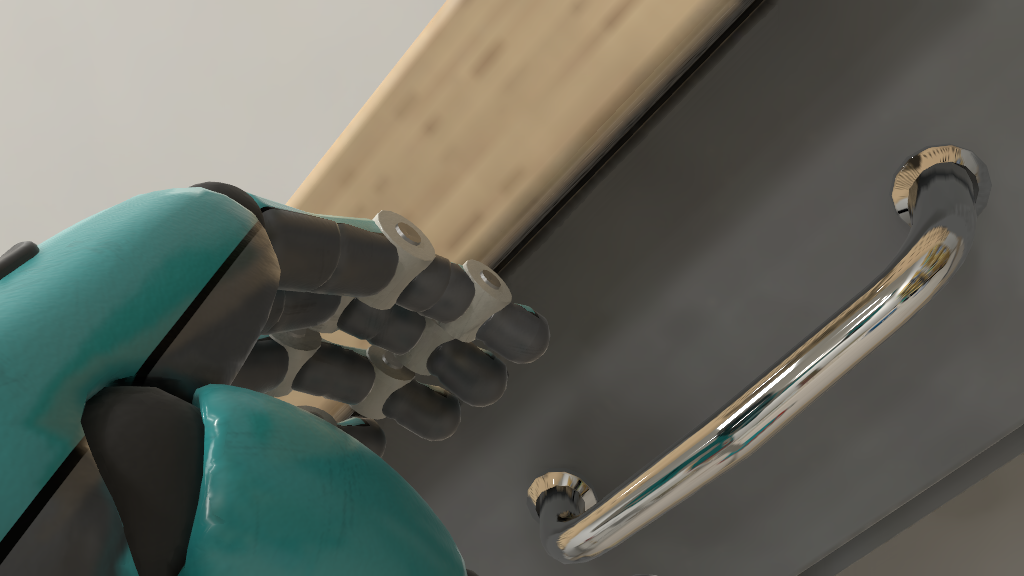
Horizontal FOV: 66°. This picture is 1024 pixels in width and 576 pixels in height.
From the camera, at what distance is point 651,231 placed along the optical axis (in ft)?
0.661

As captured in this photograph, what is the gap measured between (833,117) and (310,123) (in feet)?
2.368

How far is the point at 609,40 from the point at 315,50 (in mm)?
734

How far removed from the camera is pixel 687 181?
19.6 cm

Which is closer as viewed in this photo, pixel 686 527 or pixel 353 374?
pixel 353 374

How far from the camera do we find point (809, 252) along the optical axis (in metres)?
0.194

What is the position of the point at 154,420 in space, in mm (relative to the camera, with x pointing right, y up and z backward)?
(-25, -9, -56)

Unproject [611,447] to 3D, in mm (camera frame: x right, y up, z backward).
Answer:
(28, -45, -221)

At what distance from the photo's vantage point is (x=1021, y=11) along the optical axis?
0.556 ft

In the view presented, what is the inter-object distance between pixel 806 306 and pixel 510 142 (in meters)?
0.095

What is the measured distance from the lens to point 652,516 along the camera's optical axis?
0.176m

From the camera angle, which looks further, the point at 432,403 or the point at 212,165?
the point at 212,165

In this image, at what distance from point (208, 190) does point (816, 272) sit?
0.154 meters

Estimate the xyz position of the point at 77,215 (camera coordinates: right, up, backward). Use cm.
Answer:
(-51.4, 8.6, -93.6)

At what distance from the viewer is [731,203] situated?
0.640 feet

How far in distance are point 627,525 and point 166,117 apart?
839 mm

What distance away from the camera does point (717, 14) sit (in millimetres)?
136

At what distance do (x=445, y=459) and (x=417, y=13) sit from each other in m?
0.630

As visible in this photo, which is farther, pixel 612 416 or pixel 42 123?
pixel 42 123

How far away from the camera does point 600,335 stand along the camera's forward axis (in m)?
0.213

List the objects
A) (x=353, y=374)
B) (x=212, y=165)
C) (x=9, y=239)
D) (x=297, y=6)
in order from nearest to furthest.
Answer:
(x=353, y=374) → (x=297, y=6) → (x=212, y=165) → (x=9, y=239)

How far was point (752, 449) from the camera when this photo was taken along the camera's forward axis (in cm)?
16.4

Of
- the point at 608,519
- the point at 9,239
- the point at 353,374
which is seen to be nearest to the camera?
the point at 353,374
